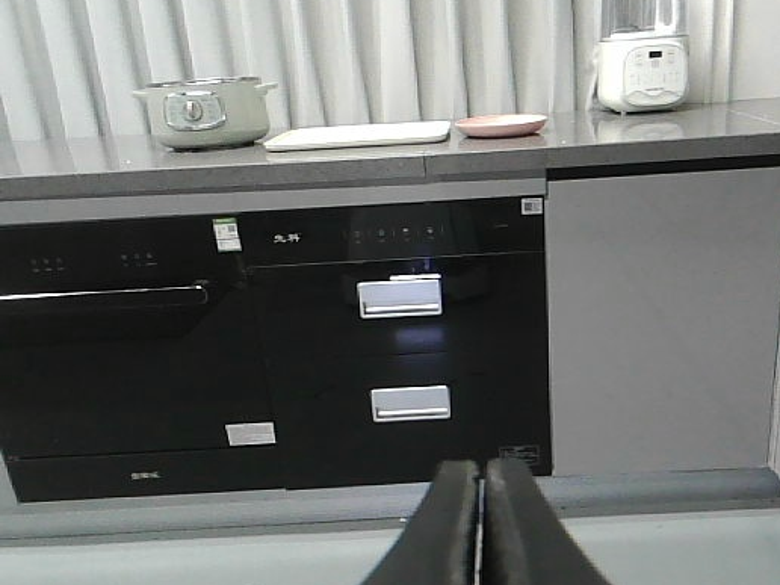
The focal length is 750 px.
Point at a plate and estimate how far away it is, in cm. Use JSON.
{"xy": [522, 126], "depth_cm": 152.2}
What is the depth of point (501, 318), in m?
1.526
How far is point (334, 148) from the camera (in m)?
1.528
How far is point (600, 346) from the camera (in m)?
1.549
